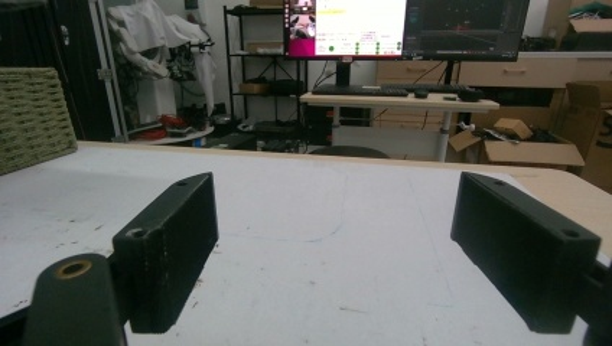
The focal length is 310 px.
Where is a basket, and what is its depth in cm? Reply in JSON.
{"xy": [33, 114], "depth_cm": 40.6}
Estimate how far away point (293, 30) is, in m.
1.63
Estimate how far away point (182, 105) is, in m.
3.31
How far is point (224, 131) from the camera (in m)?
3.07
